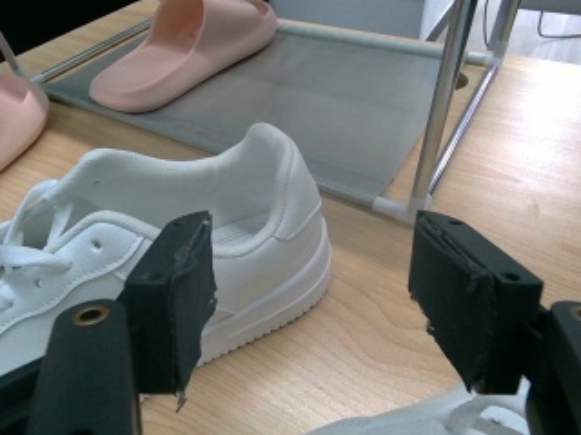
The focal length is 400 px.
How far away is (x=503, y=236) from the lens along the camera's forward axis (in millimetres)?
271

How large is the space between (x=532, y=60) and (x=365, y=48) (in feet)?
0.587

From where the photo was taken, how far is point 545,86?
39.3 centimetres

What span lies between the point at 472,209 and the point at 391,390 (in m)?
0.150

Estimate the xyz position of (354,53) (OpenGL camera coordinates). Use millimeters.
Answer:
(75, 192, -462)

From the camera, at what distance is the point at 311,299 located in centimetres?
23.0

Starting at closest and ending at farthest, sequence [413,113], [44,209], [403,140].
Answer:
[44,209] < [403,140] < [413,113]

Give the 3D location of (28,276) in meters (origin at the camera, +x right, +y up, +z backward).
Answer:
(-0.110, -0.025, -0.161)

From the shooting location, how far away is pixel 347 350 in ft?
0.727

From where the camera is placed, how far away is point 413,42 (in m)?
0.465

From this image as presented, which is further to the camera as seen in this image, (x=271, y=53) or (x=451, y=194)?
(x=271, y=53)

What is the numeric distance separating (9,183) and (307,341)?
12.04 inches

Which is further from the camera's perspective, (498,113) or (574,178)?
(498,113)

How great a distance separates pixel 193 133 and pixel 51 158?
0.453 feet

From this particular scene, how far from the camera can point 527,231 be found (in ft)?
0.893

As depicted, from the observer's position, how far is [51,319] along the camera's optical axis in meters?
0.164

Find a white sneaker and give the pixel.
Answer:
(262, 280)

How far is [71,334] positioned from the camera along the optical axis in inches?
2.34
